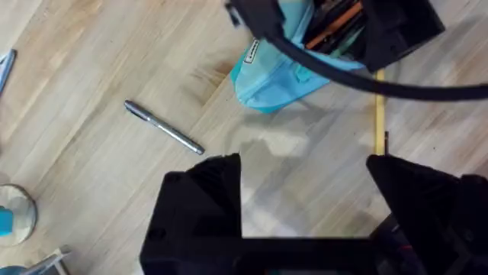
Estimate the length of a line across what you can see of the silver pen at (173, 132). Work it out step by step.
Real span ≈ 14.2 cm
Edge pixels: (124, 102), (203, 151)
Apparent span = sqrt((203 - 124)^2 + (151 - 102)^2) = 93 px
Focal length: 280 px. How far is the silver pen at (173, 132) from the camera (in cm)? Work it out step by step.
Depth = focal length * real span / apparent span = 280 * 14.2 / 93 = 42.8 cm
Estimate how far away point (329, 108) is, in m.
0.374
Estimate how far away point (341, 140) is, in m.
0.372
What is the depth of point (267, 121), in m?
0.389
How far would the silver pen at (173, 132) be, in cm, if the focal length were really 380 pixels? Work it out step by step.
Depth = focal length * real span / apparent span = 380 * 14.2 / 93 = 58.0 cm
